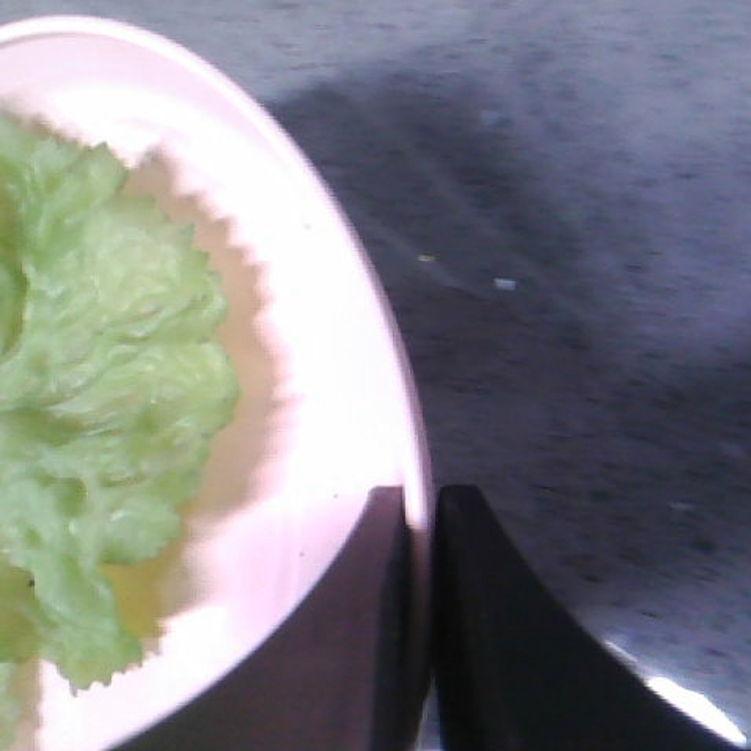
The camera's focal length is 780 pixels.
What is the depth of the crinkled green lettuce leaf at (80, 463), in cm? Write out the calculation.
Actual span ≈ 10.5 cm
Opposite edges: (80, 146), (80, 687)
Span in pixels = 687 - 146 = 541 px
Distance from the camera = focal length · actual span / span in pixels = 780 · 10.5 / 541 = 15.1 cm
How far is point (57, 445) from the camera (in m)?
0.15
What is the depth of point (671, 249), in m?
0.20
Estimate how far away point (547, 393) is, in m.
0.20
